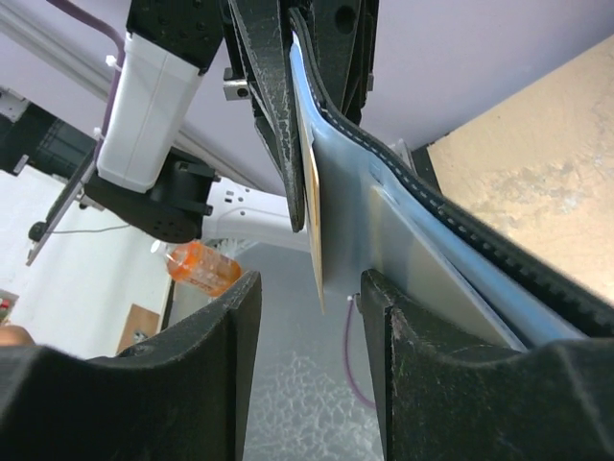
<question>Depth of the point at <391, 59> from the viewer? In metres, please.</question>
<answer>0.601 metres.</answer>
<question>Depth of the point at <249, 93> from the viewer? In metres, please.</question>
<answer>0.194 metres.</answer>
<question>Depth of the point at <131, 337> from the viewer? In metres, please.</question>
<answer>2.619 metres.</answer>
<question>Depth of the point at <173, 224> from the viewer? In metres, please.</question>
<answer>0.414 metres.</answer>
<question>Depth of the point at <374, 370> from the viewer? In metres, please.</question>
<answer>0.121 metres.</answer>
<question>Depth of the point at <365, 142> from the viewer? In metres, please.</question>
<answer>0.103 metres.</answer>
